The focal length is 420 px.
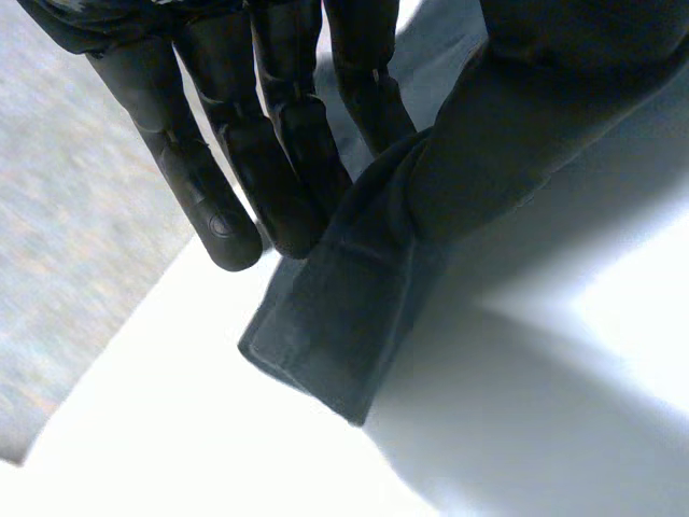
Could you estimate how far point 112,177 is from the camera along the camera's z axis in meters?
0.612

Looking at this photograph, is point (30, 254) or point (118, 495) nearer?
point (118, 495)

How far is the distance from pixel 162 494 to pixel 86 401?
1.158 feet

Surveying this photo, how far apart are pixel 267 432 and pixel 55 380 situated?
0.535 m

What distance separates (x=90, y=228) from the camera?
611mm

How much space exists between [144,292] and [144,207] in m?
0.134

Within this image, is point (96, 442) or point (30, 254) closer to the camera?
point (96, 442)

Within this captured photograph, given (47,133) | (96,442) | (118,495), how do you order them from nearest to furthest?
(118,495) → (96,442) → (47,133)

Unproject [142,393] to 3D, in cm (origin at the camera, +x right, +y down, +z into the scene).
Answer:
(-21.0, 13.6, 43.4)

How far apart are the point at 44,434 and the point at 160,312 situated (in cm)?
27.4

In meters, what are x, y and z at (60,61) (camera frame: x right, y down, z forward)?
(-0.379, -0.267, 0.558)

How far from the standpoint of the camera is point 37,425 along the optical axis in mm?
624

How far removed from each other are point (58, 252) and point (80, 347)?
147 millimetres

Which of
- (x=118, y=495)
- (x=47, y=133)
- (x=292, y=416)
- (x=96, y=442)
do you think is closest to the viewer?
(x=292, y=416)

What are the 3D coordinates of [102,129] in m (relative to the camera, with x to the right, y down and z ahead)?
(-0.345, -0.188, 0.596)

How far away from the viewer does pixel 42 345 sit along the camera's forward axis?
0.608 metres

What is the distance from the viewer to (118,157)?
2.007ft

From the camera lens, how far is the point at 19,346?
1.950 feet

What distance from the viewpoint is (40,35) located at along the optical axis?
54.3cm

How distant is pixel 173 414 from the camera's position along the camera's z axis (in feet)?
1.171

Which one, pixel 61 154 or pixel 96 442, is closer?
pixel 96 442

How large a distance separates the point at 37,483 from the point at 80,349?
0.628 ft

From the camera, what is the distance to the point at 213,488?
263 mm
